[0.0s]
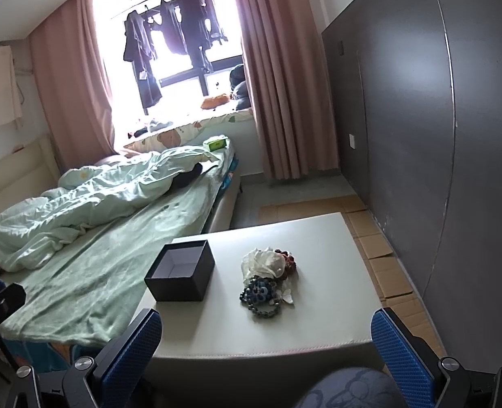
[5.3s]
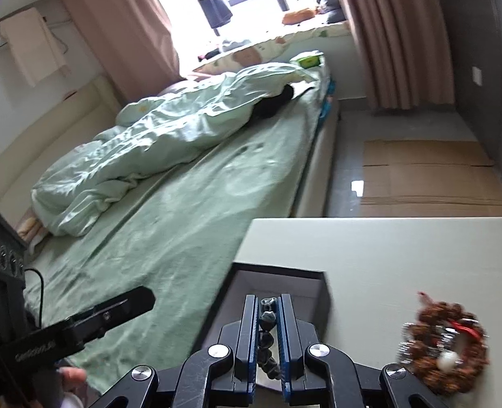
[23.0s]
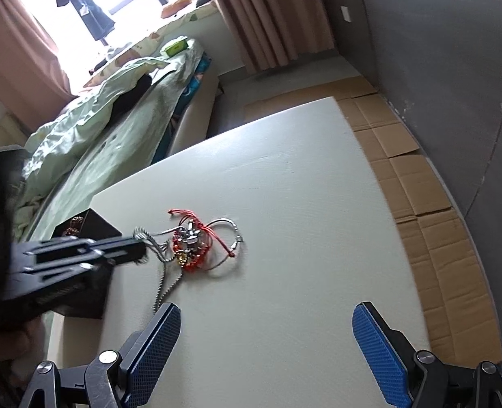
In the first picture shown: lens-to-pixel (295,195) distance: 1.78 meters
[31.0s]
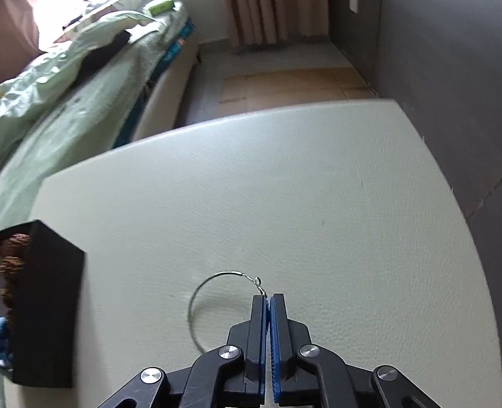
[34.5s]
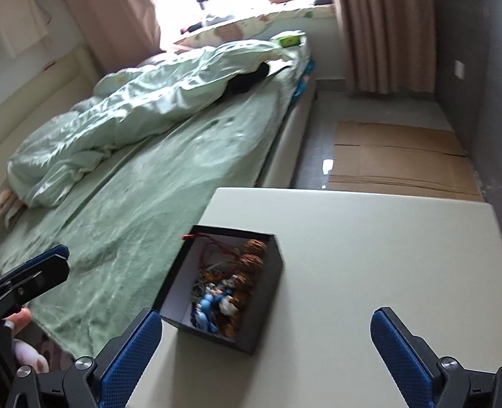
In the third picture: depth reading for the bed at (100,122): 0.68 meters
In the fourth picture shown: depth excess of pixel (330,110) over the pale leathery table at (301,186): 0.04 meters
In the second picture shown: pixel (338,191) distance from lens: 1.03 meters
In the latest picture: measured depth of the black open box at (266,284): 0.23 meters
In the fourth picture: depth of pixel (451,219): 0.13 meters
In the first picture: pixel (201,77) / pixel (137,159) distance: 1.65 meters
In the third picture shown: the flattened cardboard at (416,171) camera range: 0.66 meters
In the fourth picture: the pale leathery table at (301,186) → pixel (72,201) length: 0.23 meters
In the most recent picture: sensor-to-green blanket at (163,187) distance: 0.47 meters
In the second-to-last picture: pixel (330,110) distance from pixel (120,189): 0.20 meters
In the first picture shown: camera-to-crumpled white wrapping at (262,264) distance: 0.41 meters
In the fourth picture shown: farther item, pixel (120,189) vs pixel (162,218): pixel (120,189)
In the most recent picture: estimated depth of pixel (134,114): 0.68 meters
